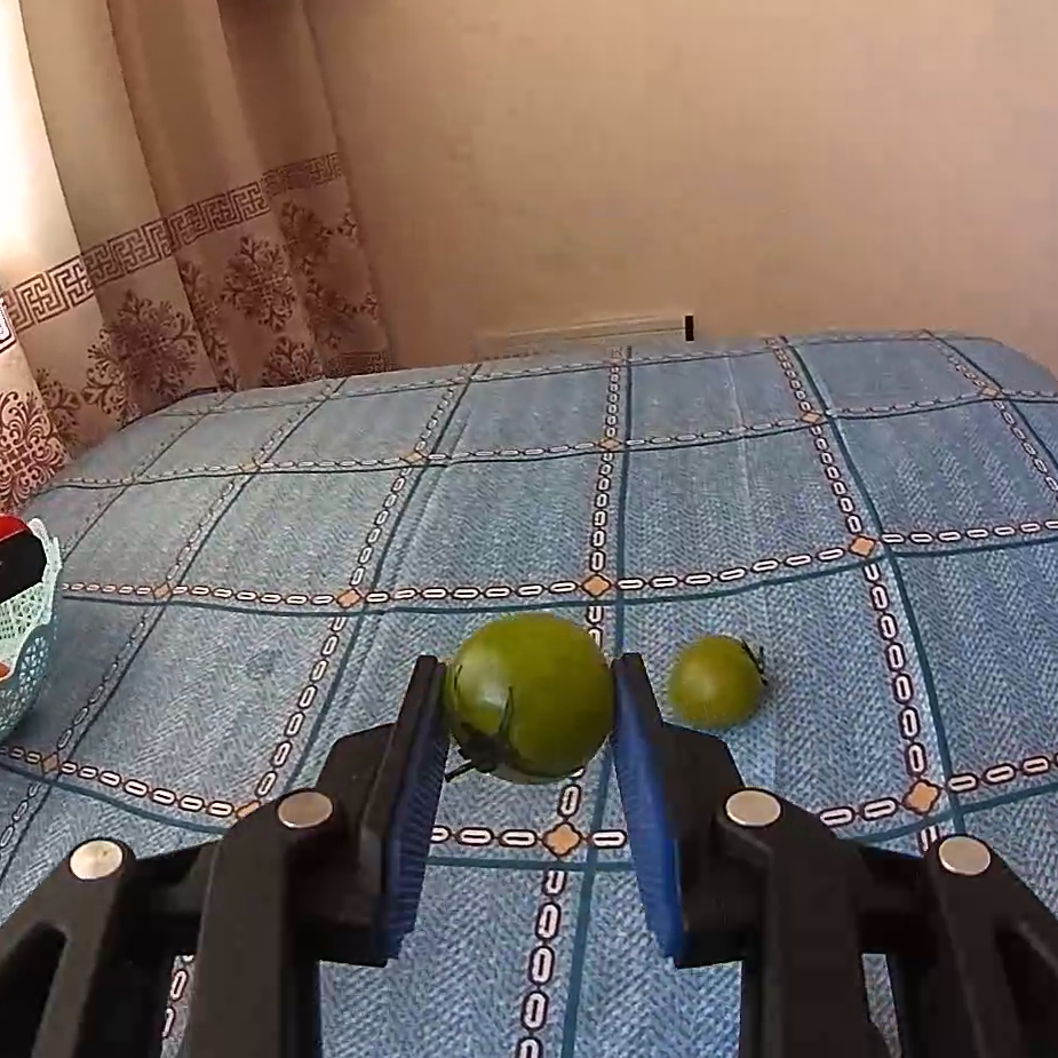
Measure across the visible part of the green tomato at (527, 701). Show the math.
Actual size ~ 2.8 cm
Edge pixels: (527, 613), (527, 781)
Apparent size = 781 - 613 = 168 px
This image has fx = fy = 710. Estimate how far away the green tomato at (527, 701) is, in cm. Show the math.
Distance from the camera = focal length * actual size / apparent size = 710 * 2.8 / 168 = 11.8 cm
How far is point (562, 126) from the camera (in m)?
1.104
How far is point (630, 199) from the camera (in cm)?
116.0
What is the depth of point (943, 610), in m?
0.263
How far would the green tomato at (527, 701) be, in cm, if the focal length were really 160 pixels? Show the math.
Distance from the camera = focal length * actual size / apparent size = 160 * 2.8 / 168 = 2.7 cm
